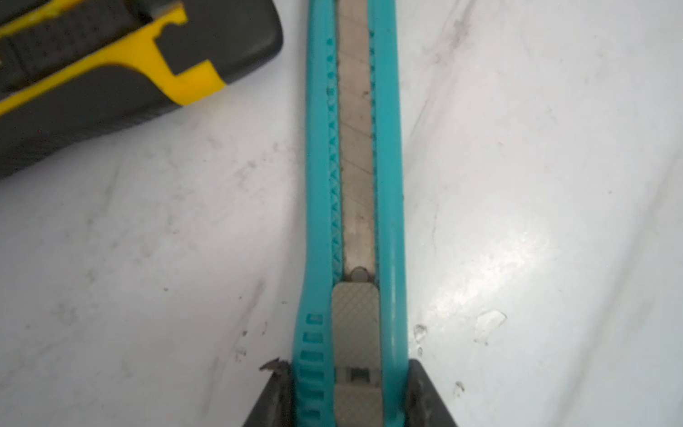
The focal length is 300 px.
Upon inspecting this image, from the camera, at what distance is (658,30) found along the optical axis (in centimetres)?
10.3

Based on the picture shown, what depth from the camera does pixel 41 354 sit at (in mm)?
94

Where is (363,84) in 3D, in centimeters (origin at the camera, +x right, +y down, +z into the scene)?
(0.6, -3.2, 8.1)

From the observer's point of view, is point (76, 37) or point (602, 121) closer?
point (76, 37)

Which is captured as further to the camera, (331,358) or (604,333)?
(604,333)

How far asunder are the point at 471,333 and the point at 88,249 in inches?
4.86

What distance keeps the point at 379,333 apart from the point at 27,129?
0.320 ft

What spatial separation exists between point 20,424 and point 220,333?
6.3cm

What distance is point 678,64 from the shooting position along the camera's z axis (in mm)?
104

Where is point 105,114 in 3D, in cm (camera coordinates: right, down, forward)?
(-5.9, -2.3, 7.8)

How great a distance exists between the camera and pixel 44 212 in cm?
9.2

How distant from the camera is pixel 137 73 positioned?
7.7cm

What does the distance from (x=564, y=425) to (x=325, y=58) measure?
14.3 cm

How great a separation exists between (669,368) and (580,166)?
0.081 metres

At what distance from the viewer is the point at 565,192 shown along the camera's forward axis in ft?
0.341

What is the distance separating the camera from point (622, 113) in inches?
4.08

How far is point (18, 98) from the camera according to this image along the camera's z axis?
0.076 meters

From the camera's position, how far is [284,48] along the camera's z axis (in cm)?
9.4

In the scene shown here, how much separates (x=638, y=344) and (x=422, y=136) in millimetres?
109

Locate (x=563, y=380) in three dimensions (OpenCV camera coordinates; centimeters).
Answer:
(8.0, 5.6, 10.9)
